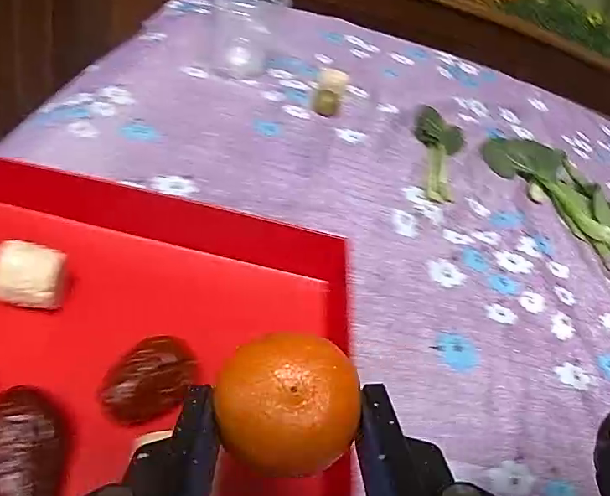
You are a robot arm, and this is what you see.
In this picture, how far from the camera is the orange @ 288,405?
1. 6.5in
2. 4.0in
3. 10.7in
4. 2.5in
2. 4.0in
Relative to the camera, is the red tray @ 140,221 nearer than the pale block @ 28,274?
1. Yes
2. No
2. No
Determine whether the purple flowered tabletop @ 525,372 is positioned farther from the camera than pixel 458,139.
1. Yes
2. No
2. No
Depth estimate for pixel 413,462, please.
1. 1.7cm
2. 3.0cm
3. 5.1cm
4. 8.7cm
4. 8.7cm
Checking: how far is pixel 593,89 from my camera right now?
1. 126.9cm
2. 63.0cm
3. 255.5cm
1. 126.9cm
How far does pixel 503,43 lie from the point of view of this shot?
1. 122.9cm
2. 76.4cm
1. 122.9cm
